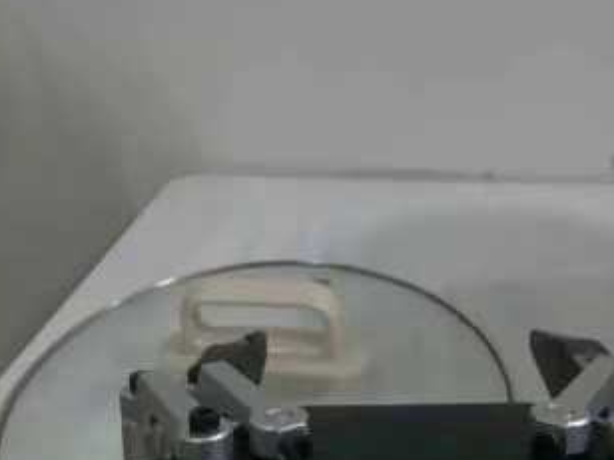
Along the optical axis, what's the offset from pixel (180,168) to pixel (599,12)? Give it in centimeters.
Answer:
-13.0 centimetres.
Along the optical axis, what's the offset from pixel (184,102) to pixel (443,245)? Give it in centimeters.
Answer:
-12.9 centimetres.
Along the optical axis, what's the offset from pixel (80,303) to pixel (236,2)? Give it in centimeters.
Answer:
13.0 centimetres.
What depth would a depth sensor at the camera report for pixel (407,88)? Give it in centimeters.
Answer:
62.6 centimetres.
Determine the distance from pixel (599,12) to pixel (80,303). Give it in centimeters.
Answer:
50.2 centimetres.
